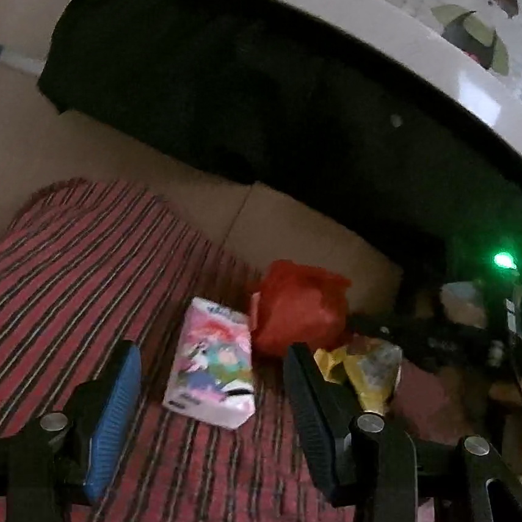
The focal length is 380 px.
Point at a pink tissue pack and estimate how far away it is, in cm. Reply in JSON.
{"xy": [211, 367], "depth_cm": 23.5}
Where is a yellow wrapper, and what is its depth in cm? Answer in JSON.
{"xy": [367, 367], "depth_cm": 28.4}
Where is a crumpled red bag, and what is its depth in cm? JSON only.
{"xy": [297, 306], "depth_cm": 29.8}
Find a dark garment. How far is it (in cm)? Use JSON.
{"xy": [209, 82], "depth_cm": 34.6}
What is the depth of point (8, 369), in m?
0.195
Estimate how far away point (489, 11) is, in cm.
63.0
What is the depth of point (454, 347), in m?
0.221
